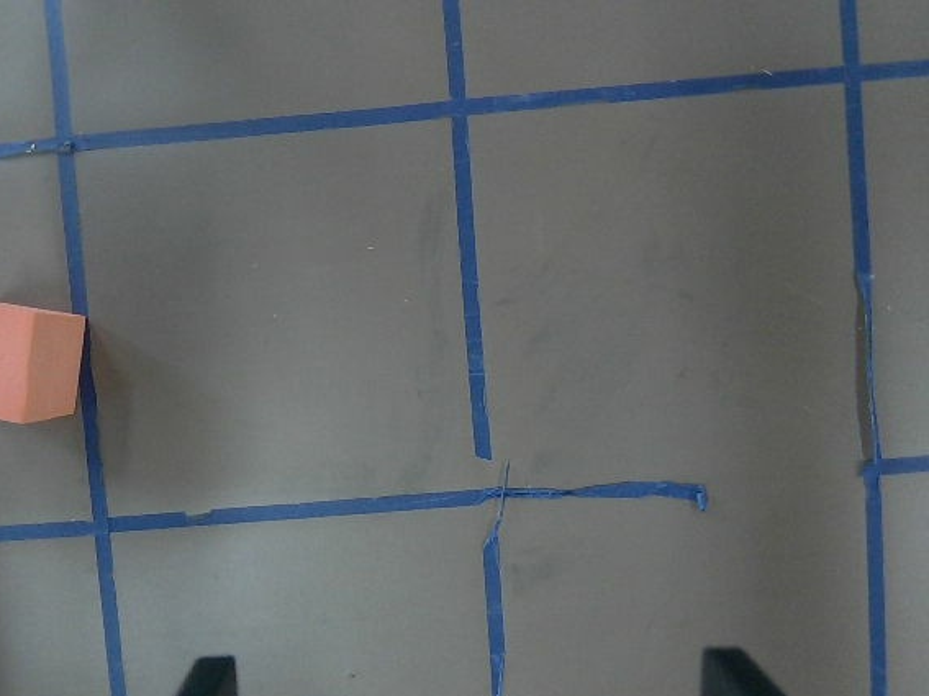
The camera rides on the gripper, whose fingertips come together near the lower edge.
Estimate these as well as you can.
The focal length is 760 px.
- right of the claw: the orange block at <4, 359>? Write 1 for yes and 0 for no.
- 0
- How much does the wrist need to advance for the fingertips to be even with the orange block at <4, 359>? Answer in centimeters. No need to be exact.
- around 25 cm
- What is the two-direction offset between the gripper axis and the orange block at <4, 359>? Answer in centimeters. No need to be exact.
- 23 cm to the left, 5 cm up
